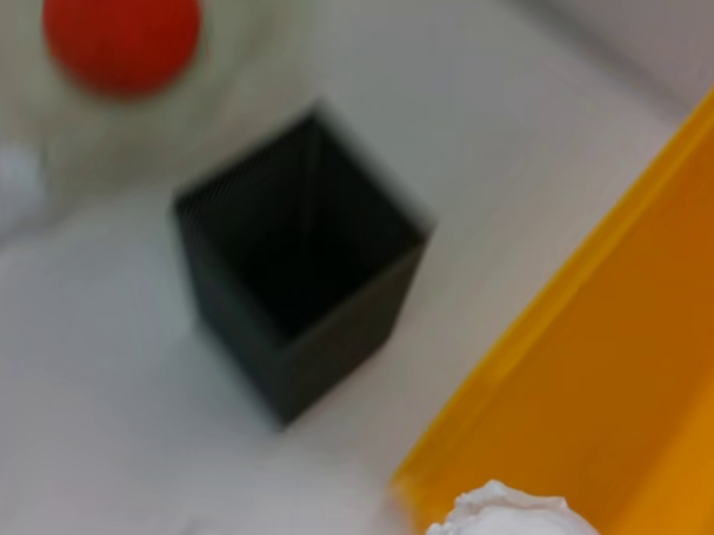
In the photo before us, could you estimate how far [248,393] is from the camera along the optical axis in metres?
0.361

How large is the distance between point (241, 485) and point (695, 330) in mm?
257

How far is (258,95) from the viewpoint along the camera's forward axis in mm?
448

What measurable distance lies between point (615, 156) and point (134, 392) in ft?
1.070

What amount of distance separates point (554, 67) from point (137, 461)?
36.6 centimetres

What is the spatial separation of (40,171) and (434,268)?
23.0cm

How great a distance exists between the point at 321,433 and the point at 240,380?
0.161 ft

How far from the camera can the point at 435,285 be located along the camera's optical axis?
1.318 ft

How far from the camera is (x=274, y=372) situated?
0.297 m

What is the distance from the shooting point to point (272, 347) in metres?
0.280

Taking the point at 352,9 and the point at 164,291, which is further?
the point at 352,9

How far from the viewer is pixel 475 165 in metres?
0.446

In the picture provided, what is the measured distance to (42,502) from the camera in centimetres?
33.0

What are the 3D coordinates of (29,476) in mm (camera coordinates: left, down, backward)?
(151, 97, -335)

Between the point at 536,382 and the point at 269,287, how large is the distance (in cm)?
14.9

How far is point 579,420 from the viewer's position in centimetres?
36.7

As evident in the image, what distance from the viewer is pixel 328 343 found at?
0.298 m

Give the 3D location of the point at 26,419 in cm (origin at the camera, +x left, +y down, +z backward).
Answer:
(15.9, 7.3, -34.7)

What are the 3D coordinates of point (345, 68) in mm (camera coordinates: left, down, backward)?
(8, -131, -469)

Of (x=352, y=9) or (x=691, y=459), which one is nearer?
(x=691, y=459)

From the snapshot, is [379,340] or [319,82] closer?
[379,340]
